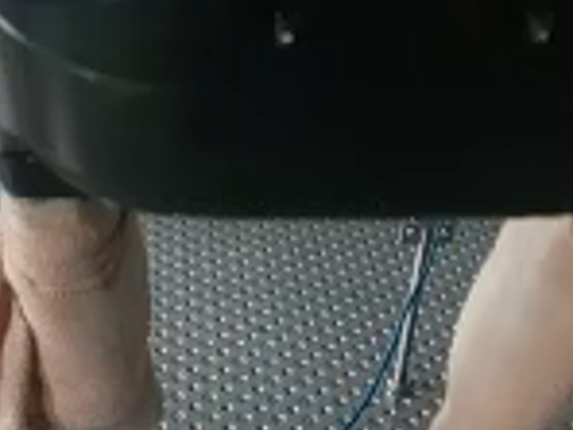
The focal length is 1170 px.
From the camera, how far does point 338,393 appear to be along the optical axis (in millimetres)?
723

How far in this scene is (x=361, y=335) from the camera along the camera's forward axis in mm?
787

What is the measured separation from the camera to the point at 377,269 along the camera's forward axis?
2.855ft

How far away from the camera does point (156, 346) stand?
0.75m

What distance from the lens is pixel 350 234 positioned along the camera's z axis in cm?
91.7

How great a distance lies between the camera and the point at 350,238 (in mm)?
912
